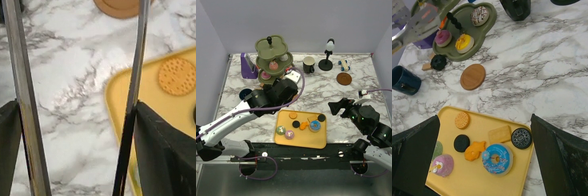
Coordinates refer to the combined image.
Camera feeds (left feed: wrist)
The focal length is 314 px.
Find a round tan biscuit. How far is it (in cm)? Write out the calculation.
Pixel: (177, 76)
Endpoints: (177, 57), (177, 96)
Apparent span = 96 - 57 = 39 px
Real span ≈ 4.8 cm
Distance from the camera = focal length · real span / apparent span = 314 · 4.8 / 39 = 38.6 cm
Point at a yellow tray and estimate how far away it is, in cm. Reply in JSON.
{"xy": [173, 109], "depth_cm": 39.7}
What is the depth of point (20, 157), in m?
0.456
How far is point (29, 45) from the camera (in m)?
0.457
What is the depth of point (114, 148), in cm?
41.9
